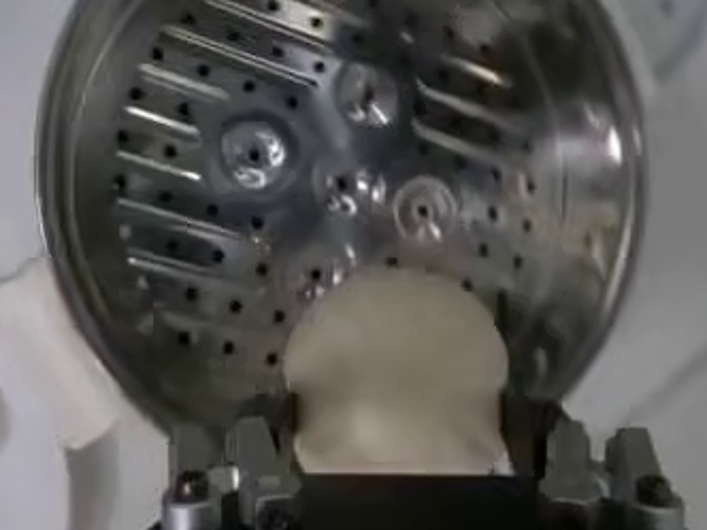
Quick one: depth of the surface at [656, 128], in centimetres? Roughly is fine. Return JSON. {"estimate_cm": 60}
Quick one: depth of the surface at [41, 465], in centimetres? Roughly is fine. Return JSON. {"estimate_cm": 47}
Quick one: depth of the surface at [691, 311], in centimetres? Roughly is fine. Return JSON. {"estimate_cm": 62}
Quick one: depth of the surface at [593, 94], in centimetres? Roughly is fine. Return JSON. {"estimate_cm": 36}
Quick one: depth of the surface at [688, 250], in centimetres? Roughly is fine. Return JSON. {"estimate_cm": 62}
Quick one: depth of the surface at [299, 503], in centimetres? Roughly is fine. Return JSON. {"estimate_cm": 15}
